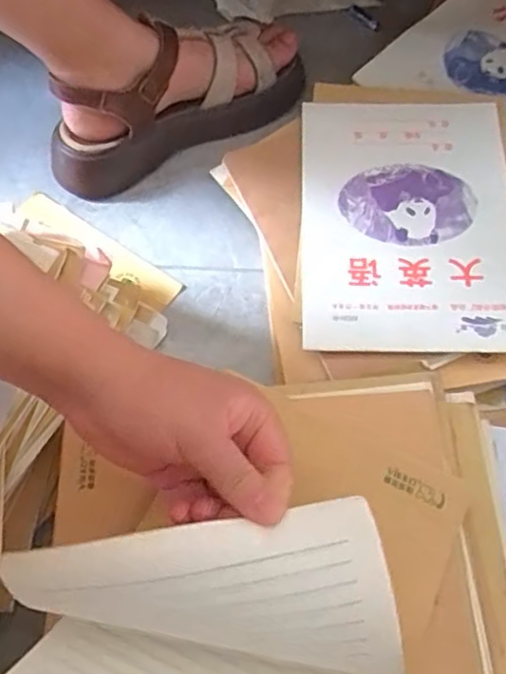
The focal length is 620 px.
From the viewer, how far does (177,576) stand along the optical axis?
302 millimetres

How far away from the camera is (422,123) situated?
1.896 feet

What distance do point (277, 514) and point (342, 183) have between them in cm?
33.5

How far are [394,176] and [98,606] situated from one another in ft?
1.38

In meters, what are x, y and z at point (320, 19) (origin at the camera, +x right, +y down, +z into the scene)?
(0.080, -0.378, 0.725)

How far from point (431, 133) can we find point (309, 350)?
0.822ft

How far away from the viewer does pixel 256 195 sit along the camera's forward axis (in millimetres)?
560

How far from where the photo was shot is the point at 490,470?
0.44 metres

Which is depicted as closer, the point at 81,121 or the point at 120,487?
the point at 120,487

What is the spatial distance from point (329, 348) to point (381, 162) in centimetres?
19.4

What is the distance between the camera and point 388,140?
575mm

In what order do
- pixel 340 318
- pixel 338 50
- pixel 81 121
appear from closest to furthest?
pixel 340 318, pixel 81 121, pixel 338 50

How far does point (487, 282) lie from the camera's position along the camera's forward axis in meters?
0.51

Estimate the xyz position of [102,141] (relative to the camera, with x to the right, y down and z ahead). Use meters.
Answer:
(-0.141, -0.182, 0.576)

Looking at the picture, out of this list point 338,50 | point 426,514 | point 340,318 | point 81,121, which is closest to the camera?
point 426,514

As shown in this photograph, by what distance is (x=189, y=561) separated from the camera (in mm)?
304

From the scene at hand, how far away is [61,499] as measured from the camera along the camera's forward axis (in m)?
0.42

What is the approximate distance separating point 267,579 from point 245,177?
371mm

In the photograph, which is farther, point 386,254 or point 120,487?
point 386,254

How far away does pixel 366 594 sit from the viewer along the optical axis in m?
0.30

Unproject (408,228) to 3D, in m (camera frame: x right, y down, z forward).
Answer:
(0.136, -0.095, 0.536)

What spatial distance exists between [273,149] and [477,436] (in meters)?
0.31

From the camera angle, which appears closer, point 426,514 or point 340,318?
point 426,514
